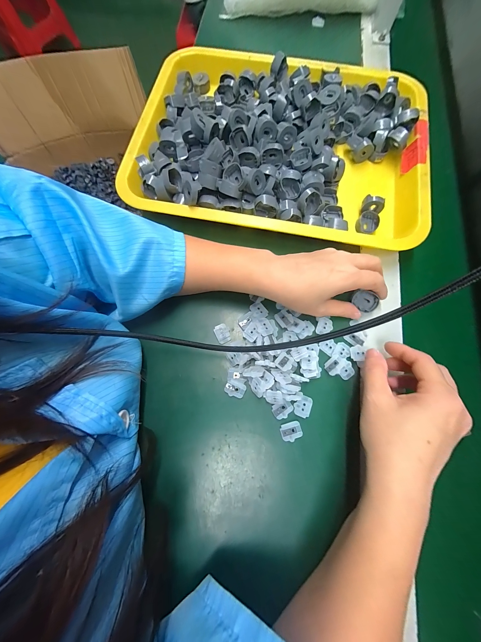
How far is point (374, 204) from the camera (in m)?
0.276
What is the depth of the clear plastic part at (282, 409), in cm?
23.6
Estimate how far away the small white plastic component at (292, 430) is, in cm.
23.1
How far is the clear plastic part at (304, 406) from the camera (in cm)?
23.8
